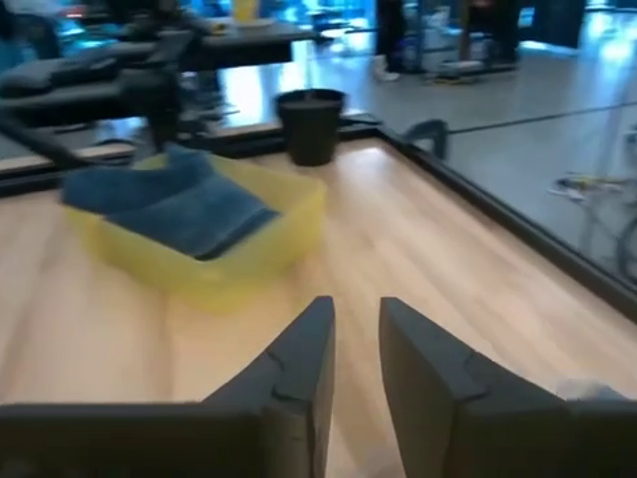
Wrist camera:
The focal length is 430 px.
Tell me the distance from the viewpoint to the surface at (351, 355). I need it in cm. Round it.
36
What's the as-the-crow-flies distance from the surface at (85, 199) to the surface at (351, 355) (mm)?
321
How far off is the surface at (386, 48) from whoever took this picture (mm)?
4623
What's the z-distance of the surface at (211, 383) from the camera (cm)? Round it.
34
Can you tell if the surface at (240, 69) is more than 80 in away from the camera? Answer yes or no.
no
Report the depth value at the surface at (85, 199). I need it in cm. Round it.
45
